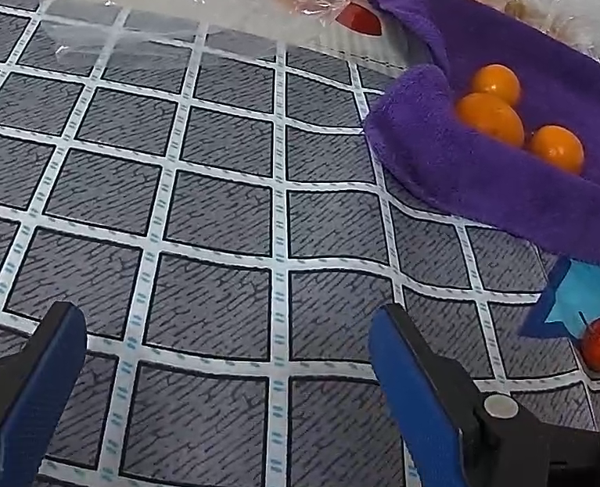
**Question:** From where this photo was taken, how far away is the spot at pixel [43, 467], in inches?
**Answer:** 3.9 inches

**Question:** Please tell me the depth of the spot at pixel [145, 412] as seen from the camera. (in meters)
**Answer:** 0.119 meters

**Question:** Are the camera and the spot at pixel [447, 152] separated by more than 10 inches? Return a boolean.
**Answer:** false

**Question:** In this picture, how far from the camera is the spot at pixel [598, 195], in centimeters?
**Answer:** 19.3 centimeters

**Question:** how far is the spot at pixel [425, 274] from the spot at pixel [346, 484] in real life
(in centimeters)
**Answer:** 8.6 centimeters

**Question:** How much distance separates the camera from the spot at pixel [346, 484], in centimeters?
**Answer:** 12.1 centimeters

